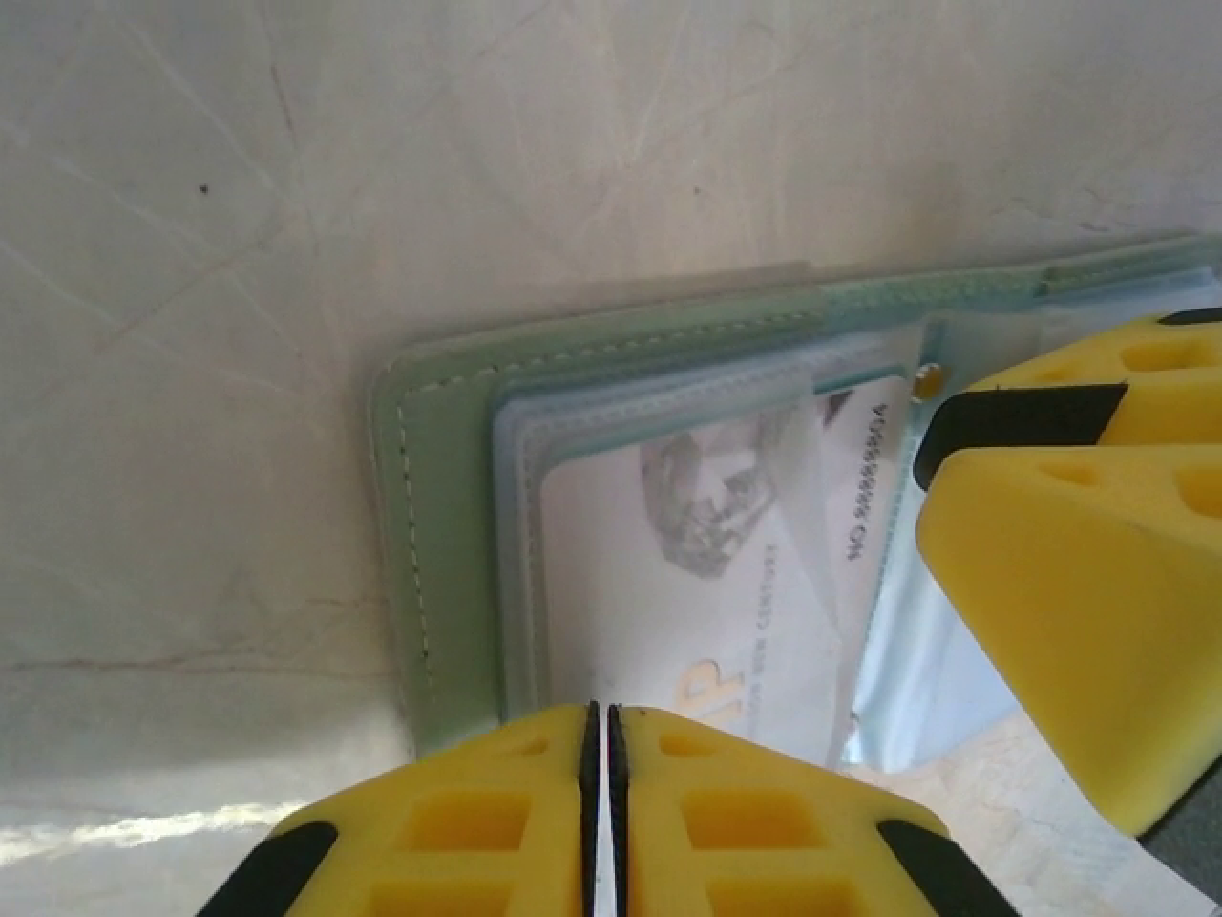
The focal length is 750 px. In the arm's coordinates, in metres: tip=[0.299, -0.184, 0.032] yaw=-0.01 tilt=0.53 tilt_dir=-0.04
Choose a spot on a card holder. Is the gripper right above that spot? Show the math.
Card holder: at (443, 516)
Going straight down, the gripper lands at: (577, 706)
Offset right in the image ≈ -0.012 m
Offset up in the image ≈ 0.030 m
Image right, in the arm's axes = (cos(yaw), sin(yaw)) = (cos(-0.01), sin(-0.01)) = (1.000, -0.010)
Image up, in the arm's axes = (-sin(yaw), cos(yaw)) = (0.010, 1.000)
Move = offset right × image right + offset up × image up = -0.012 × (1.000, -0.010) + 0.030 × (0.010, 1.000) = (-0.012, 0.030) m
Goal = tip + move = (0.299, -0.184) + (-0.012, 0.030) = (0.287, -0.154) m
Length of the move = √((-0.012)² + 0.030²) = 0.032 m
Lined up (within 0.02 m)? 0.032 ≥ 0.02, so no
